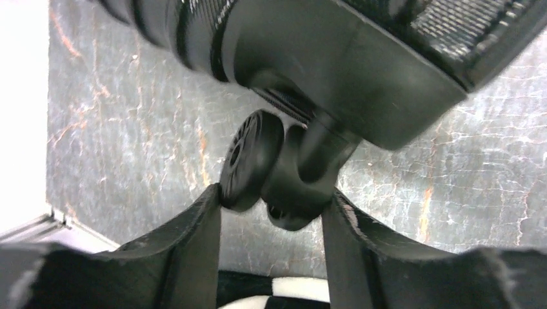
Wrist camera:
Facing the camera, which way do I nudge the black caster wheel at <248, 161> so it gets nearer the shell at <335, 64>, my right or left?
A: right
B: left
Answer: B
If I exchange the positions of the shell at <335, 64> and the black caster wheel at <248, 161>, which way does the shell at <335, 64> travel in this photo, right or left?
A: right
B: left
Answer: B
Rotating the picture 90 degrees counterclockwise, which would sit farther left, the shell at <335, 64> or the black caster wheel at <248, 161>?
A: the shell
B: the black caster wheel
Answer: A
